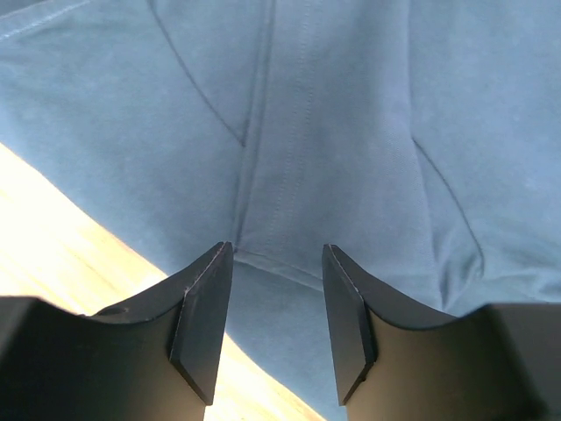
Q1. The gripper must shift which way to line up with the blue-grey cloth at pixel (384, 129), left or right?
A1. right

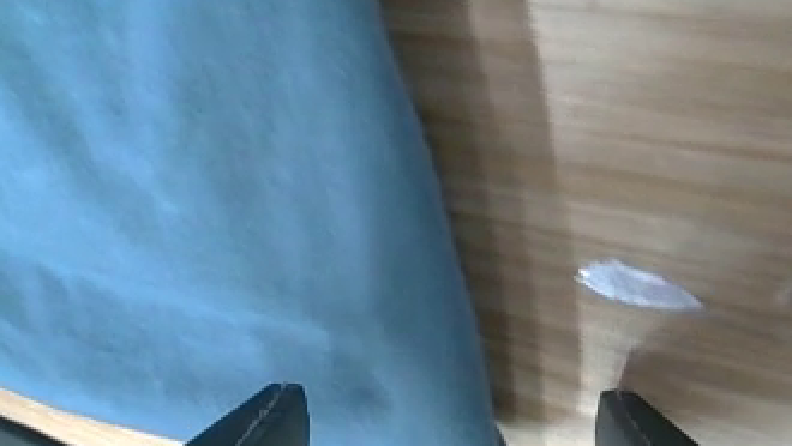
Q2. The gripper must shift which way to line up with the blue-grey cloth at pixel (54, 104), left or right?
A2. left

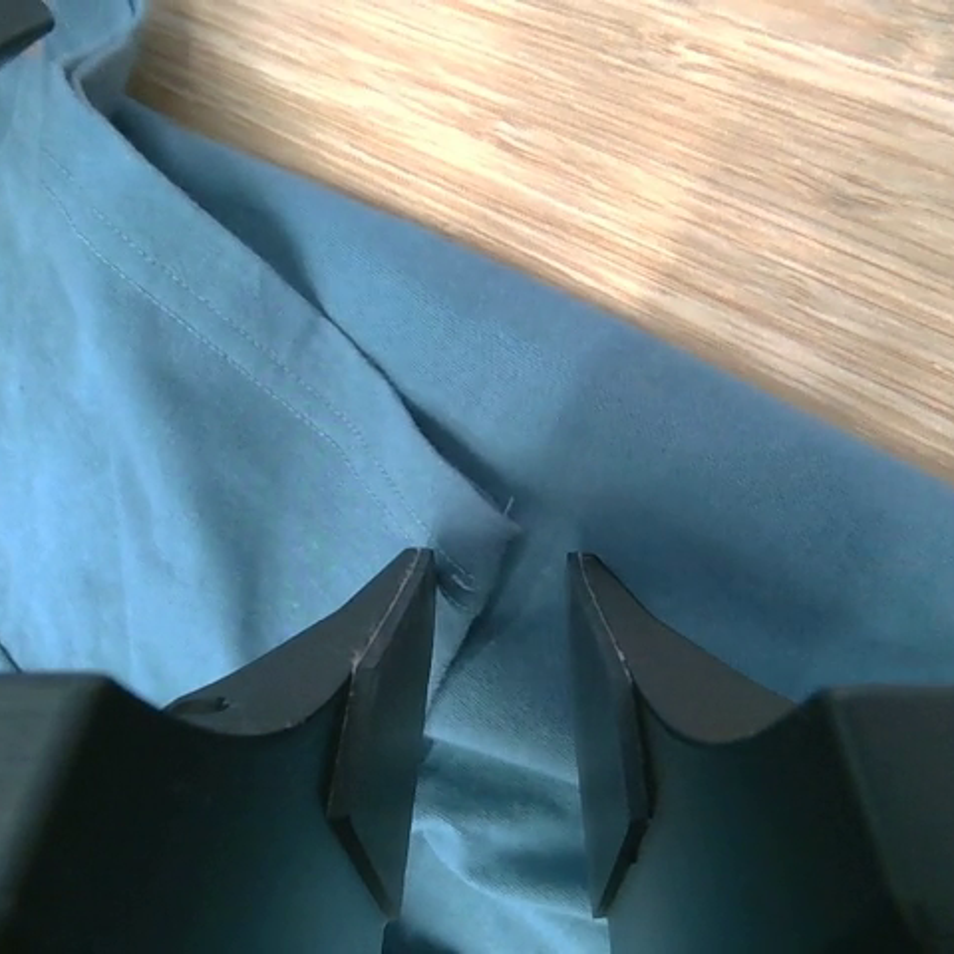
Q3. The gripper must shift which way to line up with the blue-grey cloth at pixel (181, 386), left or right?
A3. left

